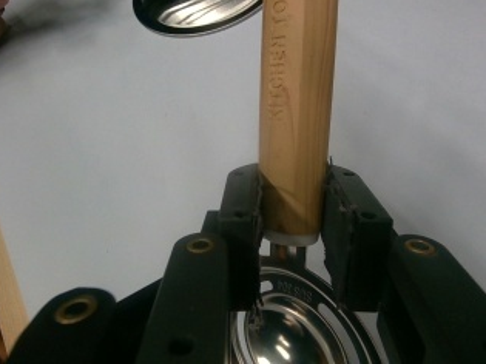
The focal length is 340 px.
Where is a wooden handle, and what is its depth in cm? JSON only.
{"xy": [300, 20], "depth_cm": 8.8}
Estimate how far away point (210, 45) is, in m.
0.26
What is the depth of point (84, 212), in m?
0.22
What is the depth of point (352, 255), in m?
0.08
